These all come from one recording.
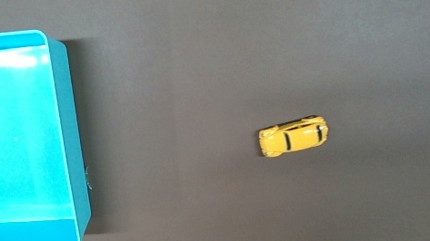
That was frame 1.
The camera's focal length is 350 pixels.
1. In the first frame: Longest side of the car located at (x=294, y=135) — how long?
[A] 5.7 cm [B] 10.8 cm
[B]
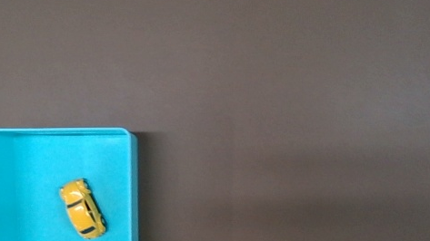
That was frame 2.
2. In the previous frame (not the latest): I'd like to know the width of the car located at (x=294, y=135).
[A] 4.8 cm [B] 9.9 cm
[A]
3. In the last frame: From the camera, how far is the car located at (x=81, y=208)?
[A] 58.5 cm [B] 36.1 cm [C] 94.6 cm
[A]
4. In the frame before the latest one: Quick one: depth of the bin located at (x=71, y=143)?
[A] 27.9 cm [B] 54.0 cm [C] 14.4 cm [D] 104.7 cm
[B]
